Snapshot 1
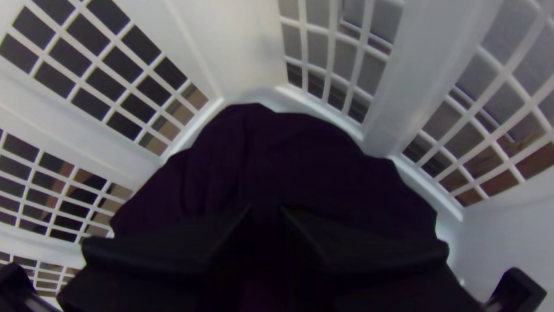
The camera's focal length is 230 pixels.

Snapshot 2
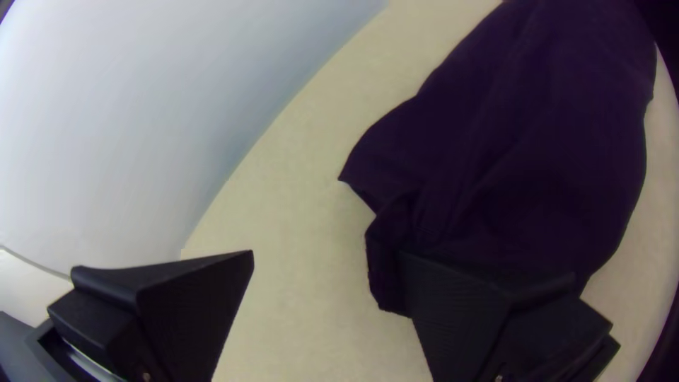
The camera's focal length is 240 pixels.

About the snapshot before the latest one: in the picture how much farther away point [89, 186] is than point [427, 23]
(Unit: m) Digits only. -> 0.093
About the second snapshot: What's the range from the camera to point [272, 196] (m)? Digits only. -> 0.239
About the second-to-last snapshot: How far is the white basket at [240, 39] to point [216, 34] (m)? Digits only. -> 0.020
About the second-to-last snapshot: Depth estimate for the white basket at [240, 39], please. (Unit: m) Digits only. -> 0.171
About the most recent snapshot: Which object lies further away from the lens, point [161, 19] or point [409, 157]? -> point [161, 19]
